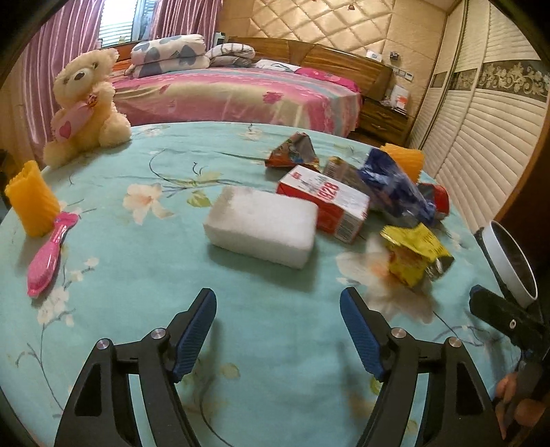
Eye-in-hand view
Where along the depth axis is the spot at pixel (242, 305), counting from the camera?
142 millimeters
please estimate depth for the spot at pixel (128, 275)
137 millimeters
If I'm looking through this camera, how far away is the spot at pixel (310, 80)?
1201 millimeters
